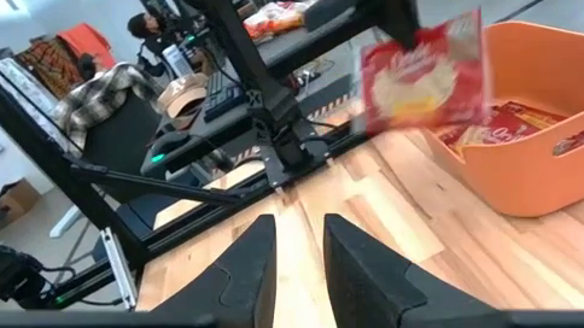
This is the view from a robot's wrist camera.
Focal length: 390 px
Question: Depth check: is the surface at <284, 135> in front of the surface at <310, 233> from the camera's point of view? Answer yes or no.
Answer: no

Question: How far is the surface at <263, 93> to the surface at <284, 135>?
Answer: Looks like 0.095 metres.

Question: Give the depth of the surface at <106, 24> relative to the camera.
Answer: Around 4.670 metres.

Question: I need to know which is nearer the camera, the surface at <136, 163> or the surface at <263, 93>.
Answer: The surface at <263, 93> is the nearer one.

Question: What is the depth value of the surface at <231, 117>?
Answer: 1.025 metres, roughly.

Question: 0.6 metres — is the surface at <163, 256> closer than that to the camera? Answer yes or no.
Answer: no

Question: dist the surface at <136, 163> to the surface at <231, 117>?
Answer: Somewhere around 0.877 metres.

